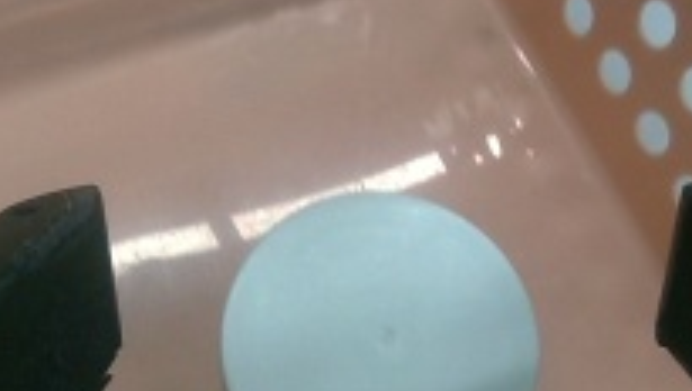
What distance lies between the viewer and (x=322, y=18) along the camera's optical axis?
17.2cm

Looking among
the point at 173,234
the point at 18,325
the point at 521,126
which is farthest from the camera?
the point at 521,126

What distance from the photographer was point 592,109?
16.1 cm

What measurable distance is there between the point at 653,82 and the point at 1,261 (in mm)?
120

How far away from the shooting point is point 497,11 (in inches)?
7.02

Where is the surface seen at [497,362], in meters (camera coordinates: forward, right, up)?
(0.090, 0.019, -0.021)

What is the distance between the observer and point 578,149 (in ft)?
0.545

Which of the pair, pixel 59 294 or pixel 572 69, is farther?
pixel 572 69

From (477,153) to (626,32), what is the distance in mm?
38

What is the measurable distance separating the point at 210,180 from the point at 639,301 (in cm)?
9.4

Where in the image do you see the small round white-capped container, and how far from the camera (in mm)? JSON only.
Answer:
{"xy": [379, 355], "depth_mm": 88}

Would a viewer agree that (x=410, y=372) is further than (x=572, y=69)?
No

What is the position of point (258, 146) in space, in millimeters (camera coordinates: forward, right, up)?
(157, -18, 10)

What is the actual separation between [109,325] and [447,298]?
45 millimetres

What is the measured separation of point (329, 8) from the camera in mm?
173

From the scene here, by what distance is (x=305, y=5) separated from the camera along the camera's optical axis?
0.566 ft

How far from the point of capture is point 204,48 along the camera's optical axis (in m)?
0.164

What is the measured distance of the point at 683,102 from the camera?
0.138 meters
